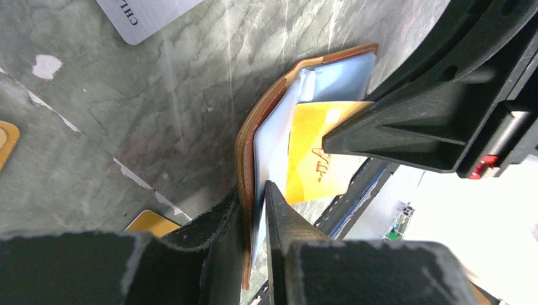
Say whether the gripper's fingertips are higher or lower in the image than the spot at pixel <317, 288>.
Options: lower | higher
higher
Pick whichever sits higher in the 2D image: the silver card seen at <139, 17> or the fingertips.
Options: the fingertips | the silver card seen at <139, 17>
the silver card seen at <139, 17>
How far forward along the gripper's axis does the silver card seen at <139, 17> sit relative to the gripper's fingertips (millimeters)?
6 millimeters
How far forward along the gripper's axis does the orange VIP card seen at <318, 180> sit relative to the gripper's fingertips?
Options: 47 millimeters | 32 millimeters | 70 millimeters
32 millimeters
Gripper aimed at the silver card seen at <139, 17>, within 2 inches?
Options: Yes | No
No
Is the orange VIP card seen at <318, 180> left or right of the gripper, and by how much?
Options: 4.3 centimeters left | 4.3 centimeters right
4.3 centimeters right
